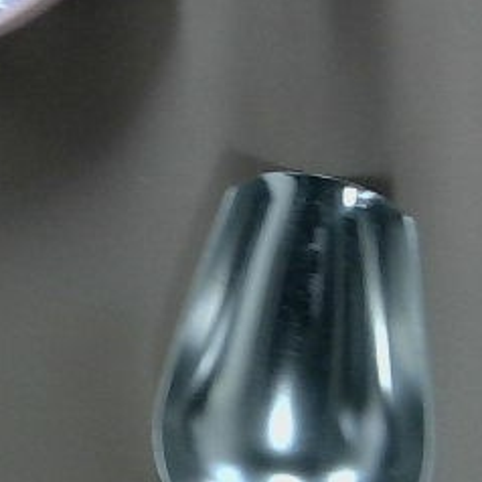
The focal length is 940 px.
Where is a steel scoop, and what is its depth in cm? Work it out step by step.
Position in the image: (294, 377)
Endpoints: (154, 441), (432, 441)
Apparent size = 432 - 154 = 278 px
Real size: about 9.9 cm
Depth = focal length * real size / apparent size = 940 * 9.9 / 278 = 33.5 cm
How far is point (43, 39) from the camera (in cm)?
37.7
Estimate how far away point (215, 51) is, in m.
0.367
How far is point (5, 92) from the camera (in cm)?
37.8
